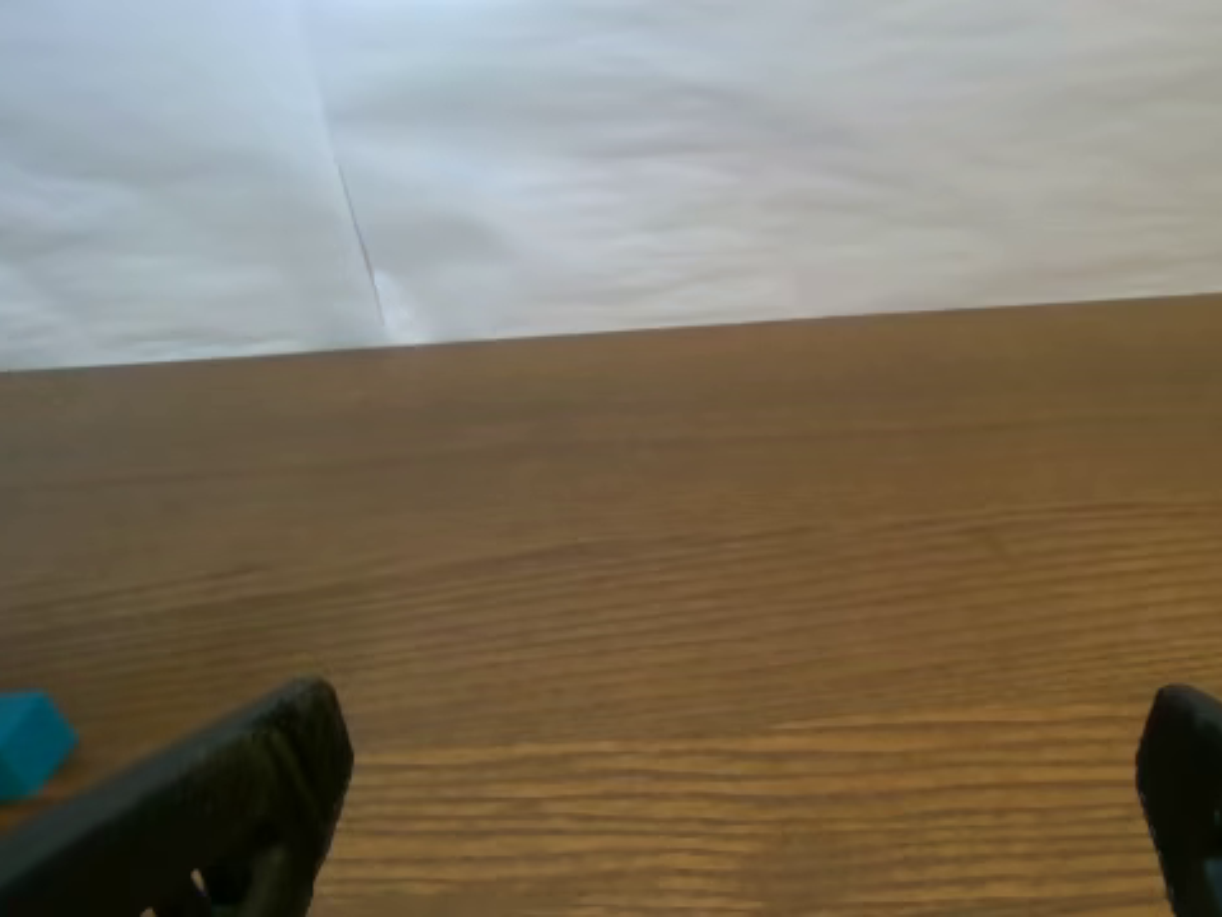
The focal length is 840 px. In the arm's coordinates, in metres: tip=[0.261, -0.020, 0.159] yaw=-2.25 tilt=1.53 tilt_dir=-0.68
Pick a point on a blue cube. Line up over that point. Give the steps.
Blue cube: at (1, 747)
Going straight down, the gripper lands: below the image
Error right in the image: about -0.268 m
Error up in the image: about 0.127 m
Image right, in the arm's axes = (cos(yaw), sin(yaw)) = (cos(-2.25), sin(-2.25)) = (-0.628, -0.778)
Image up, in the arm's axes = (-sin(yaw), cos(yaw)) = (0.778, -0.628)
Move = error right * image right + error up * image up = -0.268 * (-0.628, -0.778) + 0.127 * (0.778, -0.628) = (0.267, 0.129) m
New position = tip + move = (0.261, -0.020) + (0.267, 0.129) = (0.528, 0.109) m
Length of the move = sqrt(0.267^2 + 0.129^2) = 0.297 m
Already lined up (within 0.02 m)? 0.297 >= 0.02, so no
